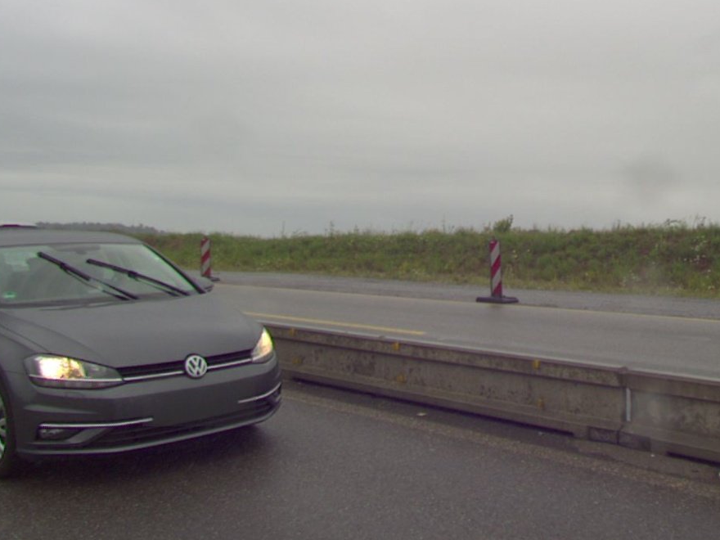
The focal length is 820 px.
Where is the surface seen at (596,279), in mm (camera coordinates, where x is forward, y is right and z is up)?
(22746, 6752, -283)

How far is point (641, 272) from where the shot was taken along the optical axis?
22097 mm

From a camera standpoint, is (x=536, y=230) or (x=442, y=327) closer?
(x=442, y=327)

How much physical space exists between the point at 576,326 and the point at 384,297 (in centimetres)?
704

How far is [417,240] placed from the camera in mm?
30613

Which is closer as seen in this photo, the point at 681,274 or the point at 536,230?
the point at 681,274

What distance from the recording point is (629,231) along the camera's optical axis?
23902 millimetres

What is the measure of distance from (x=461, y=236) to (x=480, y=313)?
15.9 metres

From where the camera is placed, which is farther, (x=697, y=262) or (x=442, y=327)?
(x=697, y=262)

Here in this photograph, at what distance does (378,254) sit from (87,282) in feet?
77.6

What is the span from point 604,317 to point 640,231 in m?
12.1

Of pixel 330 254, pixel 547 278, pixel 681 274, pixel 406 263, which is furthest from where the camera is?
pixel 330 254

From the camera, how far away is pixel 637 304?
50.3ft

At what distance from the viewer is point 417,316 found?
46.1 ft

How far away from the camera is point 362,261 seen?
30.8 metres

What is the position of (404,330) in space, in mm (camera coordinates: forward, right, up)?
(12224, 678, -860)

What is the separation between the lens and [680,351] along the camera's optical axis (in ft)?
30.3

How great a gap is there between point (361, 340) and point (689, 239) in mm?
14845

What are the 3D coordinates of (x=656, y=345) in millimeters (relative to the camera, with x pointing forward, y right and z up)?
(9583, 3593, -911)

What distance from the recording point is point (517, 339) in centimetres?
1051

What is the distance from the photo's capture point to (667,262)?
21884 mm

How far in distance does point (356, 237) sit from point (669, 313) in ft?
72.8

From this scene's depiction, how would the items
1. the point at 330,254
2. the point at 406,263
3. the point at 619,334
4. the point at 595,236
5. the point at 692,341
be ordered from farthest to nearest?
the point at 330,254, the point at 406,263, the point at 595,236, the point at 619,334, the point at 692,341
